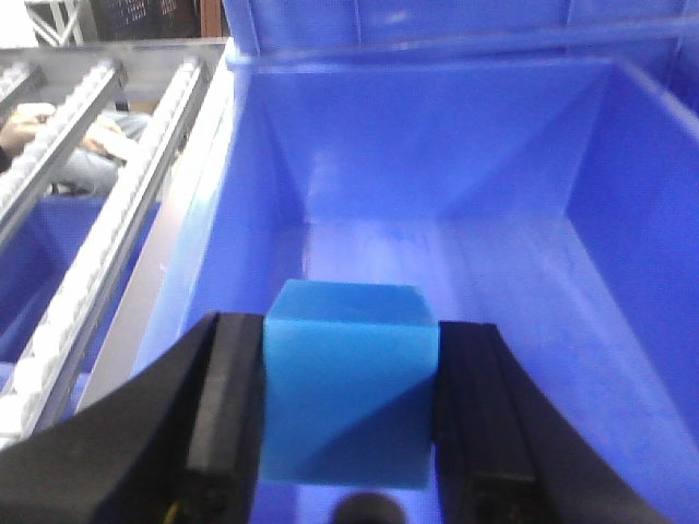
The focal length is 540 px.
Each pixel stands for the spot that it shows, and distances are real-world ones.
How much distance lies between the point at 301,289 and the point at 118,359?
0.27m

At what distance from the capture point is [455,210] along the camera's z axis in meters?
0.56

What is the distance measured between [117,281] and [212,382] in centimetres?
55.0

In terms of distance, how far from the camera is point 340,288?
0.412ft

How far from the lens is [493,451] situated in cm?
7.6

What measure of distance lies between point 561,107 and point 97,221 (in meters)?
0.51

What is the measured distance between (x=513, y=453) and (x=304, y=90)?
1.491ft

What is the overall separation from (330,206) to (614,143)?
0.885 ft

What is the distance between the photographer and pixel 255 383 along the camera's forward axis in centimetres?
9.7

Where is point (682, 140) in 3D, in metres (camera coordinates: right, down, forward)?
(0.248, -0.070, 0.386)

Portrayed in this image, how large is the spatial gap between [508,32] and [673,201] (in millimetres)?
211

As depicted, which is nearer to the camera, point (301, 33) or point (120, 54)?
point (301, 33)

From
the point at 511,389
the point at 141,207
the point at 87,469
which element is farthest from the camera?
the point at 141,207

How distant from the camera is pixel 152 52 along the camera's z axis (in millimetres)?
1008

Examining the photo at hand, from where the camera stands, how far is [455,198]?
1.829ft

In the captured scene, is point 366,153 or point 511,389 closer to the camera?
point 511,389

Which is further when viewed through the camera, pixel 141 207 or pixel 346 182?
pixel 141 207

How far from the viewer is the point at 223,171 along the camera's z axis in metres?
0.37

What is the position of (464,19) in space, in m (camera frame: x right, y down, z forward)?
(0.119, -0.201, 0.496)

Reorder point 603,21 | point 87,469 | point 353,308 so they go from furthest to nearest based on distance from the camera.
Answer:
point 603,21 → point 353,308 → point 87,469

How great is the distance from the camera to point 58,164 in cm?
79.7

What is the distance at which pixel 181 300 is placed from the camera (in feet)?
0.89

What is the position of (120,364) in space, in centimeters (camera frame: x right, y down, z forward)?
(-13.7, 8.1, 34.9)
